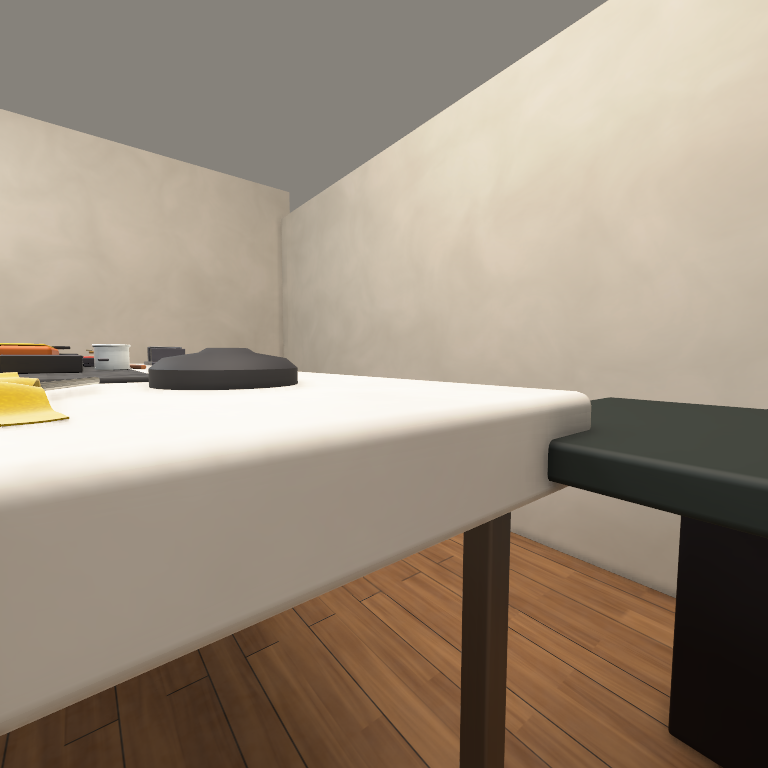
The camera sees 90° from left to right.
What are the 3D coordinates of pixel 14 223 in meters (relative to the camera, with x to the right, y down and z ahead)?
(-2.273, -0.987, 2.350)

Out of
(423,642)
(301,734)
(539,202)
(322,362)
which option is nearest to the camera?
(301,734)

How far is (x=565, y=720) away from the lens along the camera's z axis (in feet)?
2.687

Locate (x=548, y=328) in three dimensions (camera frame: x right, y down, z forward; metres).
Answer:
(0.658, -0.222, 1.529)

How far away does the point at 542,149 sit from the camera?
59.71 inches

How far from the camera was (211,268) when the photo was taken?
3.069 m

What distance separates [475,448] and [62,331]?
3152 mm

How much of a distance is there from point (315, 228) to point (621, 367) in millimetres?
2395

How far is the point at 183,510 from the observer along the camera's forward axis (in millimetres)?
163

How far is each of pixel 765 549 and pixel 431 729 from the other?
0.724 metres

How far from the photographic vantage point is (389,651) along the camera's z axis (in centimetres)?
101.0

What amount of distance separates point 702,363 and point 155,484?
146.0cm

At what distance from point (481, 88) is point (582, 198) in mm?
781

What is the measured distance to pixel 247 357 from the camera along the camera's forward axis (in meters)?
0.451

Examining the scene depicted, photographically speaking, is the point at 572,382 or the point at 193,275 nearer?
the point at 572,382

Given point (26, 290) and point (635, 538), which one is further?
point (26, 290)

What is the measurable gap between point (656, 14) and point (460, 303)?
44.49 inches

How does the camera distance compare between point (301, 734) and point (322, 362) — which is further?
point (322, 362)

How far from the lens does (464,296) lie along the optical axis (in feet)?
6.071

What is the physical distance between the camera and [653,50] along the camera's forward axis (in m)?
1.219

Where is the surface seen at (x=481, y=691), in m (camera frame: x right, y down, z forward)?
(0.109, 0.345, 0.428)

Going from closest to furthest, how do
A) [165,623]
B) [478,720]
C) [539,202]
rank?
[165,623]
[478,720]
[539,202]

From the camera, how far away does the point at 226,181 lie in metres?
3.102
